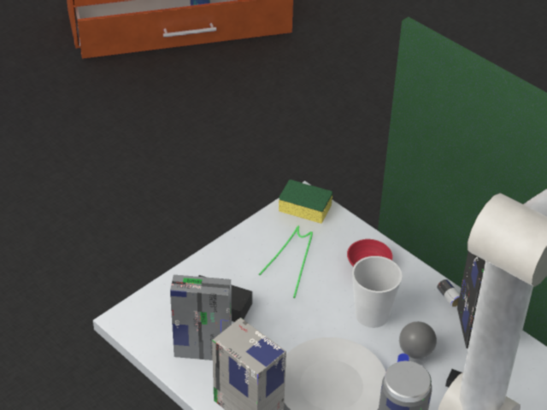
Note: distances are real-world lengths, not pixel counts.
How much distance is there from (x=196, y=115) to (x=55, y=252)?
0.679 m

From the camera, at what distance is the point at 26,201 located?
3210mm

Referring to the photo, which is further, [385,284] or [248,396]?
[385,284]

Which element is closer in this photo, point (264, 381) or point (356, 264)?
point (264, 381)

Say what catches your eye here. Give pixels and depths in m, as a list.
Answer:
- battery (449, 292): 2.139 m
- ball (417, 340): 2.009 m

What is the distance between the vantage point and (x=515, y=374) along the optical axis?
2033mm

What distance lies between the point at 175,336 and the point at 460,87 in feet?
2.595

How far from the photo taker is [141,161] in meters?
3.340

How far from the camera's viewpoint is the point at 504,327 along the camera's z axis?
1592mm

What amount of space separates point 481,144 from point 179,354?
30.79 inches

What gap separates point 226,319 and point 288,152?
147.0cm

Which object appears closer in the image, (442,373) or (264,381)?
(264,381)

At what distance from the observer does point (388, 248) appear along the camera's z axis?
2.215 m

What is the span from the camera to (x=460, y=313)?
83.25 inches

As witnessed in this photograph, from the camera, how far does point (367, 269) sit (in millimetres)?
2094

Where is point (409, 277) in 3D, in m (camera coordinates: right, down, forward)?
(0.260, 0.138, 2.198)

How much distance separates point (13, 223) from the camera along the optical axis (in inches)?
123.83

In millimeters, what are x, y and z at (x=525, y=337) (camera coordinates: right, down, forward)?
(457, 241, 2094)
